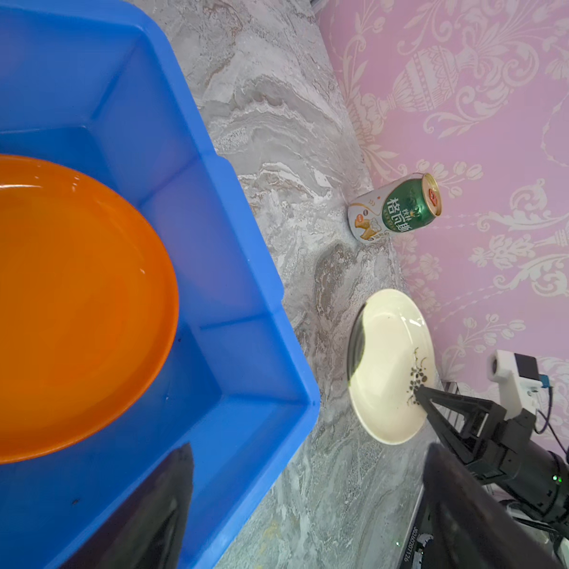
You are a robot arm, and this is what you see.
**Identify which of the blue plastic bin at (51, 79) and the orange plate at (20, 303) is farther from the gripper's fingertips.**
the blue plastic bin

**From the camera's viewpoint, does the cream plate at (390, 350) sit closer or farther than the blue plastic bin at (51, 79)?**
farther

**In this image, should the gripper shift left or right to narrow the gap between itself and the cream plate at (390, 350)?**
right

